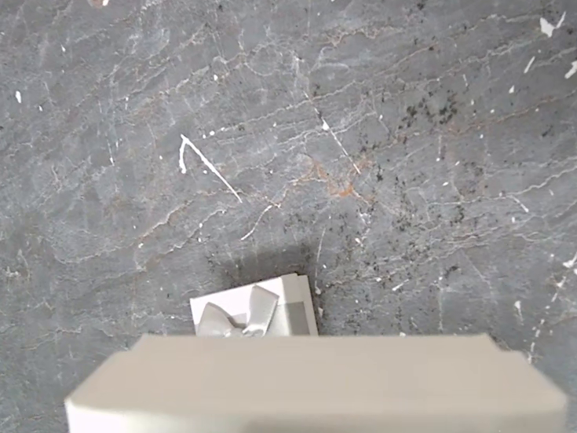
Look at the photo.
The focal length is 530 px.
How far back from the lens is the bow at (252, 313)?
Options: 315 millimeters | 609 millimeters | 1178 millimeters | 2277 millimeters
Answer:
315 millimeters
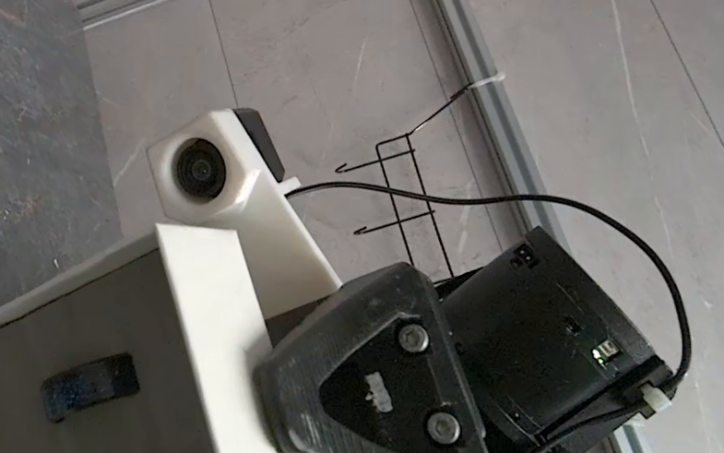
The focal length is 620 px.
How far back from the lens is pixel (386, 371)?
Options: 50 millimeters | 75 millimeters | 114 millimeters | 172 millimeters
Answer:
172 millimeters
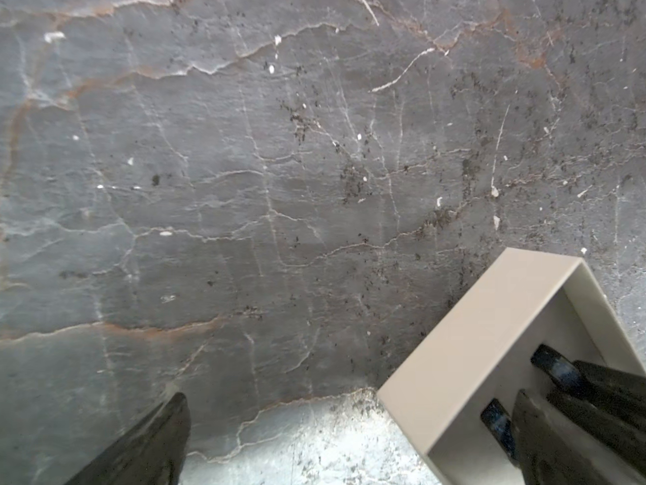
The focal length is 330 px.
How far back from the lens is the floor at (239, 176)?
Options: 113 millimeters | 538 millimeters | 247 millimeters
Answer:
113 millimeters
